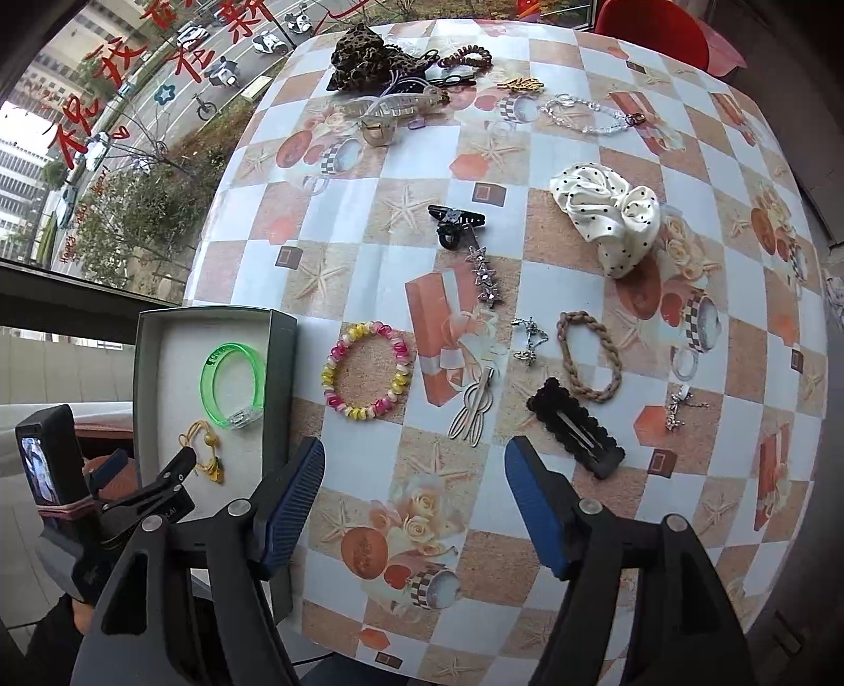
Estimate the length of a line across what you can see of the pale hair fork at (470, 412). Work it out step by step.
Physical span ≈ 5.3 cm
Edges: (462, 439), (487, 366)
Span in the image = √((487 - 462)² + (439 - 366)²) = 77 px
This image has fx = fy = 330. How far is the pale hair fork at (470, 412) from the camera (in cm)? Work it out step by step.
Distance from the camera = focal length × physical span / span in the image = 330 × 5.3 / 77 = 22.7 cm
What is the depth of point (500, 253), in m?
0.225
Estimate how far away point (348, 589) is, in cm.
23.3
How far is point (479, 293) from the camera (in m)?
0.227
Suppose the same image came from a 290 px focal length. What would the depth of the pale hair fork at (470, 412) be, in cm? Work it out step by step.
Distance from the camera = focal length × physical span / span in the image = 290 × 5.3 / 77 = 20.0 cm
